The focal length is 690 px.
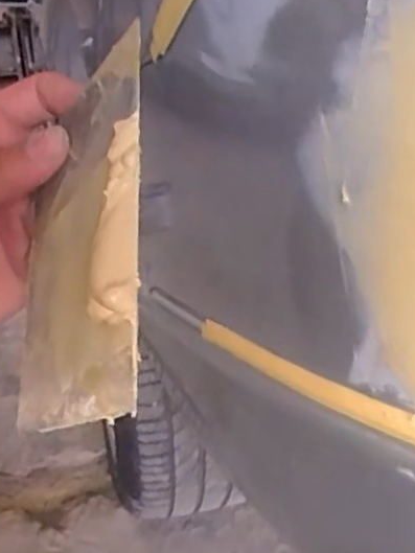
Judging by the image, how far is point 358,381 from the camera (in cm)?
31.3

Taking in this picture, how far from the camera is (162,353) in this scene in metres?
0.70

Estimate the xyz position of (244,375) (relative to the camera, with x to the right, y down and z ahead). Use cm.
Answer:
(2.1, 5.8, 40.9)

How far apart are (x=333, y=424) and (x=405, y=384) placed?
57mm

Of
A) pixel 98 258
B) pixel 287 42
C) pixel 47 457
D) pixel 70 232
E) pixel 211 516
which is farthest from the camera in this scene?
pixel 47 457

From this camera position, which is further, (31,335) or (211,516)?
(211,516)

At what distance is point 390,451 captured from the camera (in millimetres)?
302

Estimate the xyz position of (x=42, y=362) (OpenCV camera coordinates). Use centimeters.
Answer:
(-6.1, 3.2, 25.6)

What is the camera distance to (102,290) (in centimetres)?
21.8

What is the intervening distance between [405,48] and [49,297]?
0.527 ft

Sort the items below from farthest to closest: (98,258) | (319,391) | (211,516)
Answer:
(211,516)
(319,391)
(98,258)

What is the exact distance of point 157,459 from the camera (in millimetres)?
800

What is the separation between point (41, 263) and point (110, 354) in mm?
68

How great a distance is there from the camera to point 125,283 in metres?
0.22

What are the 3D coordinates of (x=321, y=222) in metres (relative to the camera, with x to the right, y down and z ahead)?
(0.050, -0.024, 0.305)

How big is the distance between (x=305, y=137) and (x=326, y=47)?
0.132 feet

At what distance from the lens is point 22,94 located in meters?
0.30

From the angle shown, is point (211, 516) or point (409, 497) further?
point (211, 516)

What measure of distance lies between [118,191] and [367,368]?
14.2 cm

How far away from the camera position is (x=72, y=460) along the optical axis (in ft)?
3.94

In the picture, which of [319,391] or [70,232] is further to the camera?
[319,391]

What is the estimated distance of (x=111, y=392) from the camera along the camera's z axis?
219 millimetres

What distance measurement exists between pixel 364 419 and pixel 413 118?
137 mm
